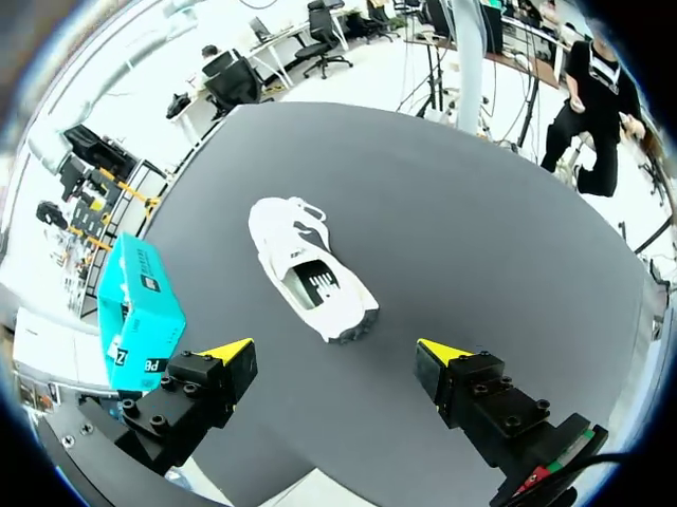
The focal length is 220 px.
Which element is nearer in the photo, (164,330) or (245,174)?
(164,330)

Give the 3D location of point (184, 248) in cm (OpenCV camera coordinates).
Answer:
(-42.2, -2.9, 51.8)

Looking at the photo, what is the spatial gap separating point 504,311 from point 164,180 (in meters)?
3.393

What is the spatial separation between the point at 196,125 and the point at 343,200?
307.0 centimetres

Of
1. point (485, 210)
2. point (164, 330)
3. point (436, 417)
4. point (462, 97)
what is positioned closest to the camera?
point (436, 417)

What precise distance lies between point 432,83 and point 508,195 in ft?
3.549

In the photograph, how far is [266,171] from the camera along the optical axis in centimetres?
50.0

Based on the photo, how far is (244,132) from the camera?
0.632m

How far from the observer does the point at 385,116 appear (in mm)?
445

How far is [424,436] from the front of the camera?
0.711 ft

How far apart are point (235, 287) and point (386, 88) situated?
224.5 cm

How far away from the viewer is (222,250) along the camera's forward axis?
45.4cm

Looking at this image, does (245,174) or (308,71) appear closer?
(245,174)

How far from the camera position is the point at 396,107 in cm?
152.6

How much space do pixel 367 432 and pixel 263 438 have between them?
185 millimetres

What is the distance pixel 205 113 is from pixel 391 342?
10.938ft

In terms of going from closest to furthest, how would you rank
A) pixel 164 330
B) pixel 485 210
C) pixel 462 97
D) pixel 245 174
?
pixel 485 210
pixel 164 330
pixel 245 174
pixel 462 97

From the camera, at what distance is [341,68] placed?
6.996ft

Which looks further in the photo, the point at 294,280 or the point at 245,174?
the point at 245,174

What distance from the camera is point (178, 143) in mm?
2088

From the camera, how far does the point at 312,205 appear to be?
411mm

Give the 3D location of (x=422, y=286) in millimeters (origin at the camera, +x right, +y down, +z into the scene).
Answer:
(121, 39, 298)

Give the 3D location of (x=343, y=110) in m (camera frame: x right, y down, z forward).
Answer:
(0.018, -0.398, 0.502)
